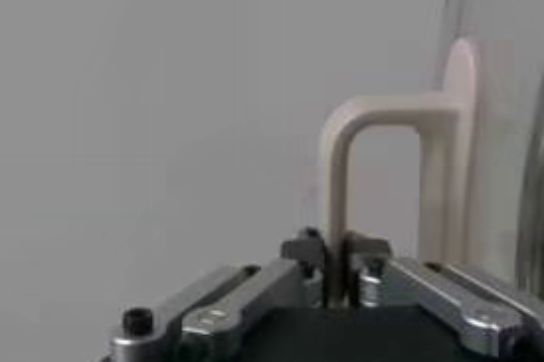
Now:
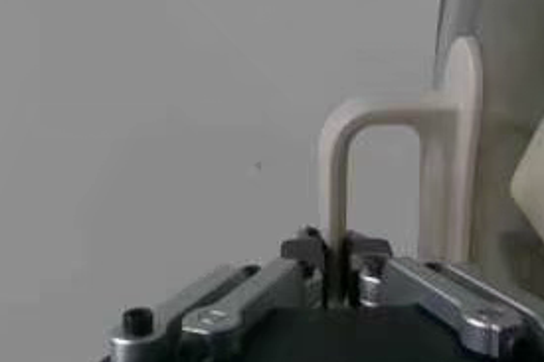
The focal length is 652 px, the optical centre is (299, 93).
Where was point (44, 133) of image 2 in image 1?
[90, 130]
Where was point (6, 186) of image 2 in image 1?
[42, 179]
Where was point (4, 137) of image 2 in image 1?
[49, 128]
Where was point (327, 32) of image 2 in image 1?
[393, 69]
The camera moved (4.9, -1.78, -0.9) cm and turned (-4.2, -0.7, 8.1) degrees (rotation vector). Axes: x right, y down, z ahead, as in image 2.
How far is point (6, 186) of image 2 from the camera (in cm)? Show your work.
Same point in image 1: (42, 179)
Lens distortion: small
Without the rotation = (42, 179) rotated by (4.2, 0.7, -8.1) degrees = (64, 165)
Parallax in x = 64 - 6 = 58 px
Pixels from centre = 64 - 299 = -235 px
Depth = (focal length · move right - pixels from centre · move ahead) / parallax = (652 · 4.9 - (-235) · (-0.9)) / 58 = (3194.8 - 211.5) / 58 = 2983.3 / 58 = 51.4 cm
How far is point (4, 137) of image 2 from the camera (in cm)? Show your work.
Same point in image 1: (49, 128)
Lens distortion: small
Without the rotation = (49, 128) rotated by (4.2, 0.7, -8.1) degrees = (63, 114)
Parallax in x = 63 - 4 = 59 px
Pixels from centre = 63 - 299 = -236 px
Depth = (focal length · move right - pixels from centre · move ahead) / parallax = (652 · 4.9 - (-236) · (-0.9)) / 59 = (3194.8 - 212.4) / 59 = 2982.4 / 59 = 50.5 cm
